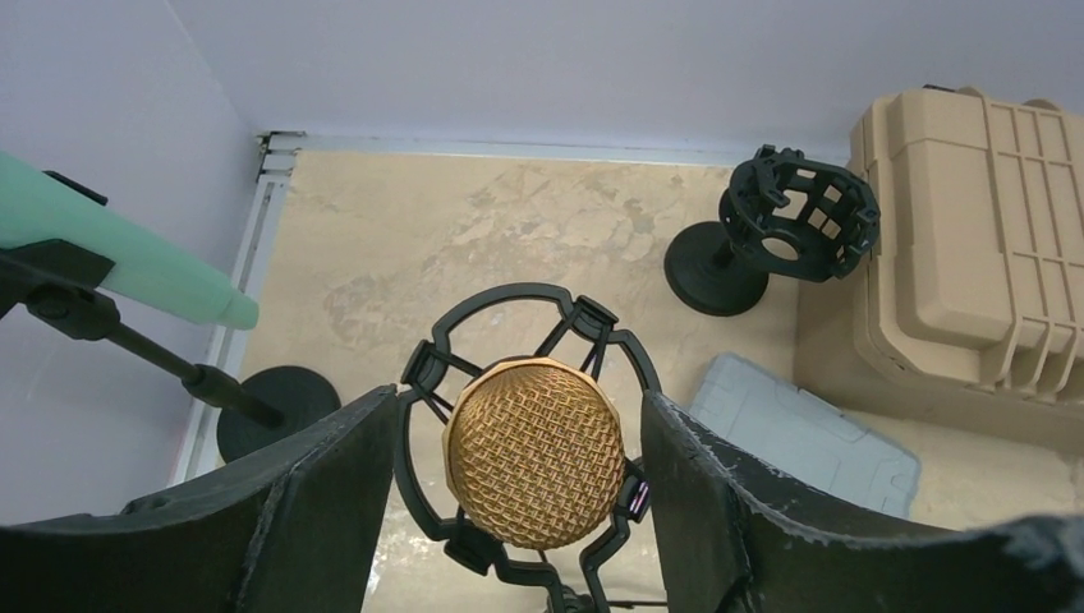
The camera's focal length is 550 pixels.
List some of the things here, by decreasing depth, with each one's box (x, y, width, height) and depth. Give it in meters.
- black round-base stand: [663, 221, 107, 96]; 0.574 m
- black round-base stand: [217, 365, 124, 97]; 0.504 m
- gray plastic case: [689, 354, 231, 164]; 0.474 m
- beige plastic case: [795, 88, 289, 365]; 0.339 m
- mint green cylinder: [0, 151, 258, 178]; 0.208 m
- black microphone shock mount: [394, 284, 272, 329]; 0.179 m

